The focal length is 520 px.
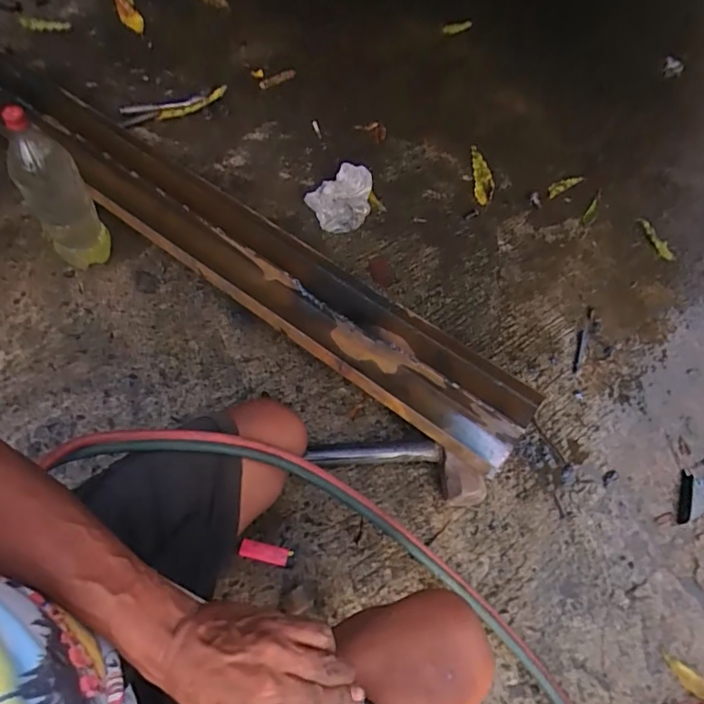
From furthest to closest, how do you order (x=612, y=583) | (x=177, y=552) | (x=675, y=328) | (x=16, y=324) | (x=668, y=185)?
(x=668, y=185), (x=675, y=328), (x=16, y=324), (x=612, y=583), (x=177, y=552)

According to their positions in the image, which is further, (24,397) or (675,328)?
(675,328)

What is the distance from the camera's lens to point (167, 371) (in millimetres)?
824

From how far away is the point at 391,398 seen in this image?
0.759 metres

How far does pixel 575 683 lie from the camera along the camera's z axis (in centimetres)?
66.6

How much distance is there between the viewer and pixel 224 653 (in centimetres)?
36.9

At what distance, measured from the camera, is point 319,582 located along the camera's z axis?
700mm

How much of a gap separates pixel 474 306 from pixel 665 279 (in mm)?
396

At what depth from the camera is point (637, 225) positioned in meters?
1.059

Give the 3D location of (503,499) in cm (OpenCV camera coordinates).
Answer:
(22.9, 22.2, 77.8)

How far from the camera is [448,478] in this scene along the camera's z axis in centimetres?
73.8

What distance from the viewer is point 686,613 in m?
0.720

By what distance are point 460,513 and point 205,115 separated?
0.912 metres

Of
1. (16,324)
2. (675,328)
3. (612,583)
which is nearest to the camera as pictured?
(612,583)

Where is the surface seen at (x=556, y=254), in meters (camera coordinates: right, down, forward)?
(0.402, -0.192, 1.015)

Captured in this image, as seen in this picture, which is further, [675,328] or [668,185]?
[668,185]

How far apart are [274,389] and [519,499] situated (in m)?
0.414

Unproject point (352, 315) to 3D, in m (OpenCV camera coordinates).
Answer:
(0.001, -0.062, 0.873)

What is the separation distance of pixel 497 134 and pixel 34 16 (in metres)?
1.032

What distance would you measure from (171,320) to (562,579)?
723 millimetres

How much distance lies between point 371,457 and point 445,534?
15.2 cm

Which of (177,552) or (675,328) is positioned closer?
(177,552)

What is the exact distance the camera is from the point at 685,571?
0.749m
